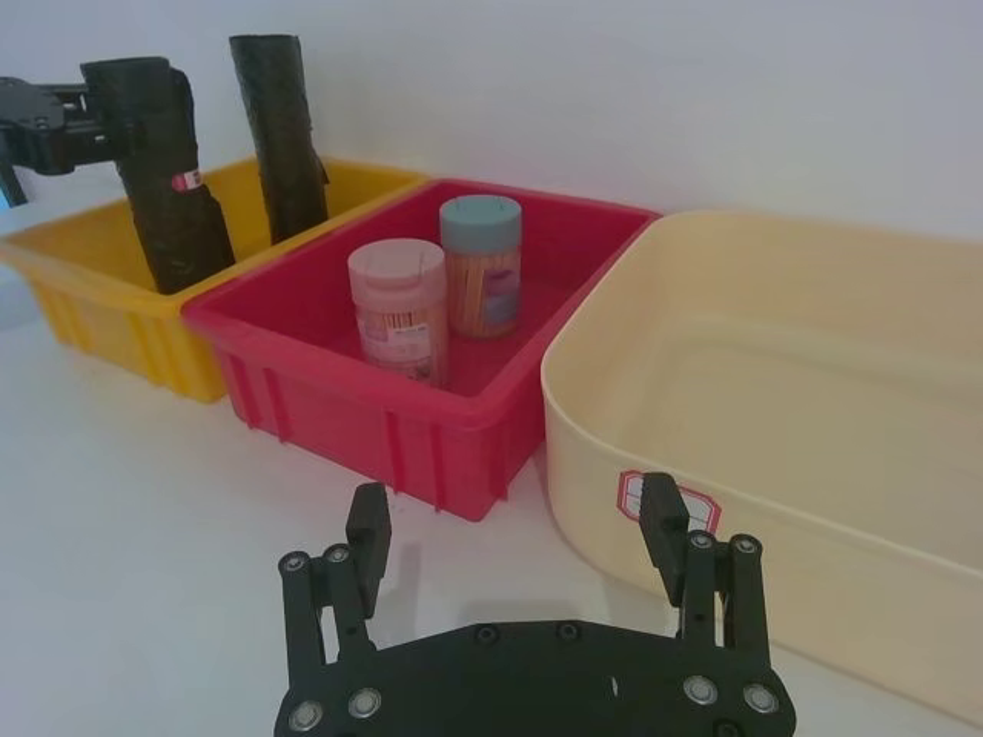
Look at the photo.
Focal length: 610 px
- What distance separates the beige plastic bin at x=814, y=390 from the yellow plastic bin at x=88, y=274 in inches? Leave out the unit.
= 16.0
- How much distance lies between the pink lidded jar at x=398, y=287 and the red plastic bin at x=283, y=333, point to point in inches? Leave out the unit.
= 3.7
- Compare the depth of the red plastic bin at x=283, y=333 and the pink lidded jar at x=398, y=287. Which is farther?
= red plastic bin
